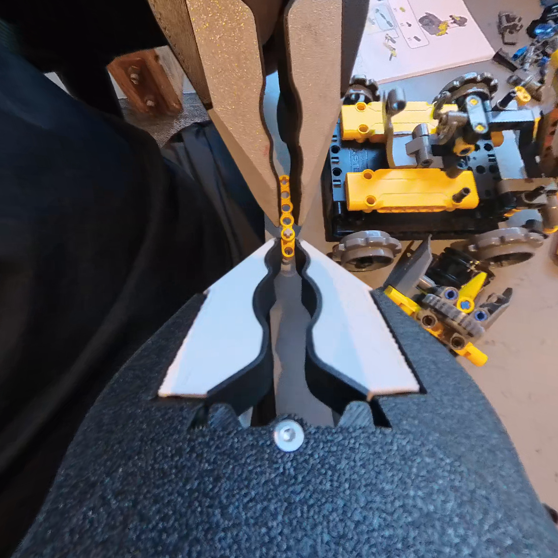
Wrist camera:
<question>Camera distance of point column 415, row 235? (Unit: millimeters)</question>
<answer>159</answer>
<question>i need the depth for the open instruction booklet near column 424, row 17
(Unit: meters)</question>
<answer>0.218</answer>
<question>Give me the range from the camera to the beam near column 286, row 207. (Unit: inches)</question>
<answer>5.7</answer>
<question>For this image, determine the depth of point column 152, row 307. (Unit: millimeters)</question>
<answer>165</answer>
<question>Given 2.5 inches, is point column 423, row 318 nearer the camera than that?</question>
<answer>Nope</answer>
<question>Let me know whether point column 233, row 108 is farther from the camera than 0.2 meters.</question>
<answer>Nope</answer>
